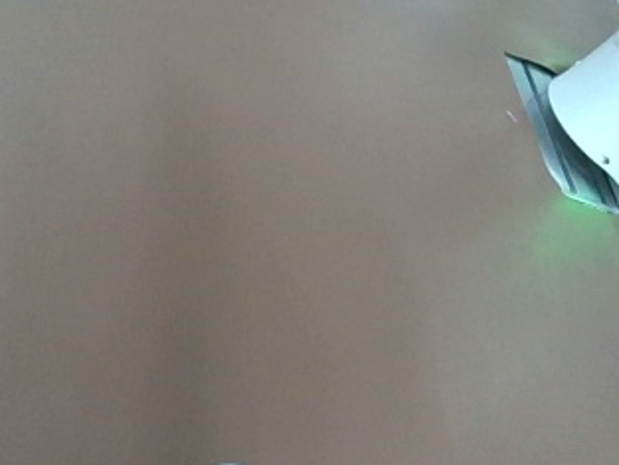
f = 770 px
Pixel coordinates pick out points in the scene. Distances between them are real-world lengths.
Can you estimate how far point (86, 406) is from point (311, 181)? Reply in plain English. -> The distance is about 24.0 centimetres.
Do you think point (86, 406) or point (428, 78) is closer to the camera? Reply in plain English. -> It looks like point (86, 406) is nearer.
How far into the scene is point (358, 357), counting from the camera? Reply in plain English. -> Around 44.9 centimetres.
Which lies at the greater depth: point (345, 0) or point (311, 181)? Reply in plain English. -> point (345, 0)
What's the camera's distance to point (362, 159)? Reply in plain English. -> Approximately 57.4 centimetres.
